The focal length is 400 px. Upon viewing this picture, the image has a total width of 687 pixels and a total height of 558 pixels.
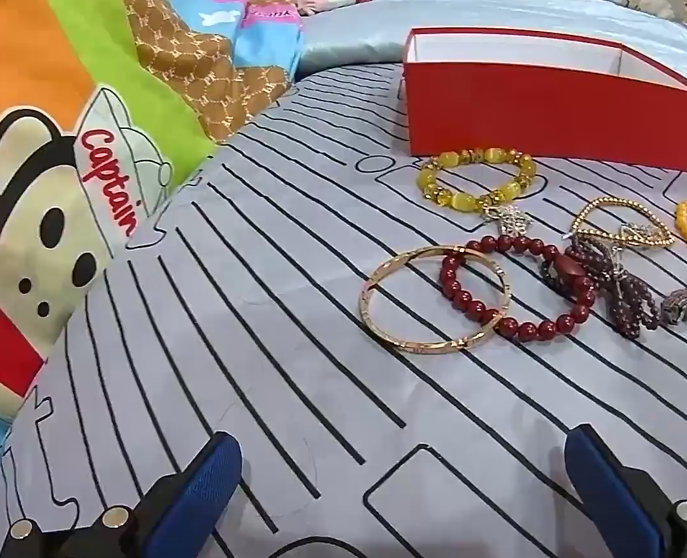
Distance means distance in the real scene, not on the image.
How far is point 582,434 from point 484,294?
0.08m

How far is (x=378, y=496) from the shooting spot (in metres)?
0.11

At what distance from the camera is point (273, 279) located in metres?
0.19

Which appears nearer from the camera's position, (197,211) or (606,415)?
(606,415)

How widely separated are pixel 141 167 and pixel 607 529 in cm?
33.2

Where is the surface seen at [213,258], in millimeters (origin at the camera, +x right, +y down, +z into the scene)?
(-71, -12, 209)

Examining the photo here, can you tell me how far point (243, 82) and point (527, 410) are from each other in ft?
1.62

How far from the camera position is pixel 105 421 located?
0.472 feet

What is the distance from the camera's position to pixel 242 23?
1.657 feet

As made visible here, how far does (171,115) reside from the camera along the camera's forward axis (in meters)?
0.32

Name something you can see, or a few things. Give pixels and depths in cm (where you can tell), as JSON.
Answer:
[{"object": "cartoon blanket", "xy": [13, 186]}, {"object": "red box", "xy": [554, 109], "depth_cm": 20.7}, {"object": "yellow bead bracelet", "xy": [477, 176]}, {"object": "red bead bracelet", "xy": [519, 289]}, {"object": "striped sheet", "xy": [334, 476], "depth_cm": 11.6}, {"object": "gold bangle", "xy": [435, 298]}]

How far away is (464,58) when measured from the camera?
34.7 cm

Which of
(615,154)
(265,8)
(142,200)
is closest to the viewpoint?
(615,154)

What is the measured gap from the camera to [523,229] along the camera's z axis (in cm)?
18.2

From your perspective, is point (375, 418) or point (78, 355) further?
point (78, 355)

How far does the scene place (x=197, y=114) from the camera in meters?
0.39

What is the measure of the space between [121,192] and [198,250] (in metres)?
0.10

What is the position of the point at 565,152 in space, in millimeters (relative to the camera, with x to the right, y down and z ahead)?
(144, -89, 226)
